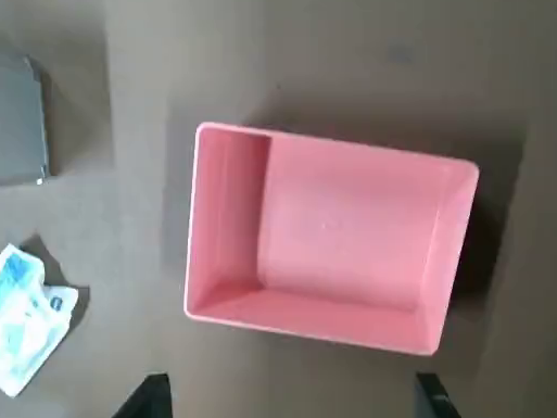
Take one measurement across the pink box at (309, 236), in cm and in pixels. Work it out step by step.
Actual span ≈ 32.1 cm
Edge pixels: (190, 218), (457, 260)
Apparent span = √((457 - 190)² + (260 - 218)²) = 270 px
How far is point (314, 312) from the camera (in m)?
0.574
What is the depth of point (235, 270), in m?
0.609
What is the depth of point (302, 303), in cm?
59.4
